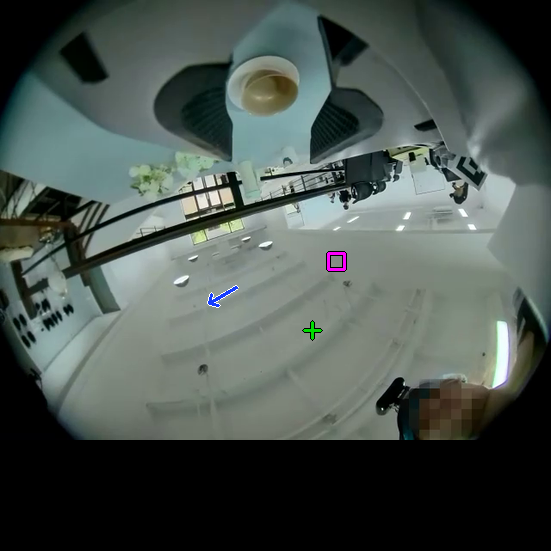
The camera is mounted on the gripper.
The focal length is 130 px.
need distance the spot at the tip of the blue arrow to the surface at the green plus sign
approx. 328 centimeters
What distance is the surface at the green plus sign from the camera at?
approx. 230 centimeters
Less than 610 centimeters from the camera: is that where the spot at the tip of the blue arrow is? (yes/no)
yes
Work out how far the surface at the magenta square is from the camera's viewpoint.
approx. 383 centimeters
